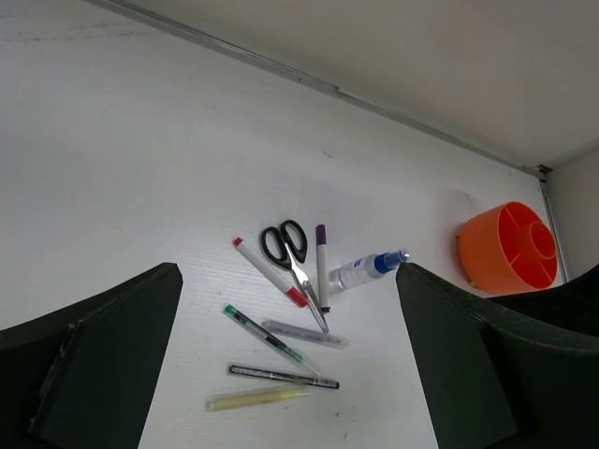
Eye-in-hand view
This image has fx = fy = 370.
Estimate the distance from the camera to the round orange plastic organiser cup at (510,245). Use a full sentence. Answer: The round orange plastic organiser cup at (510,245) sits 578 millimetres from the camera.
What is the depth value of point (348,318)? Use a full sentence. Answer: Point (348,318) appears at a camera distance of 500 millimetres.
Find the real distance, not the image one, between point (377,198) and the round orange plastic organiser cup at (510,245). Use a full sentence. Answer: The distance separating point (377,198) and the round orange plastic organiser cup at (510,245) is roughly 223 millimetres.
